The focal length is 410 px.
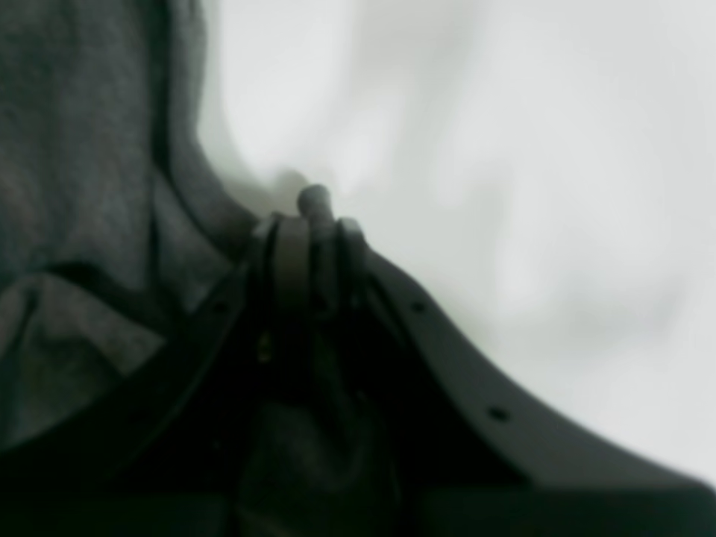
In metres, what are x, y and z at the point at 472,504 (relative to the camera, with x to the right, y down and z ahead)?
(0.011, 0.023, 0.041)

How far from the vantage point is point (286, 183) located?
0.468 feet

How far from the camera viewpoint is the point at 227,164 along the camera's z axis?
0.456 feet

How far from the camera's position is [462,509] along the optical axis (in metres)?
0.041

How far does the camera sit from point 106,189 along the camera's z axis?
0.111 m

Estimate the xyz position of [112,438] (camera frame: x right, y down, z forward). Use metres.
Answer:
(-0.033, 0.023, 0.051)

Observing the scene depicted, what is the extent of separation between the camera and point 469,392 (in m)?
0.065

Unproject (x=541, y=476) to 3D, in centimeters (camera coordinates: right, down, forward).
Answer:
(2.2, 2.5, 5.1)

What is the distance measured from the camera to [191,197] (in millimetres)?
117

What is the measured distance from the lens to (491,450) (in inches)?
2.19

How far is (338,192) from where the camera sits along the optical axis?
0.475ft

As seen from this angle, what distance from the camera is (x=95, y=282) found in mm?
115
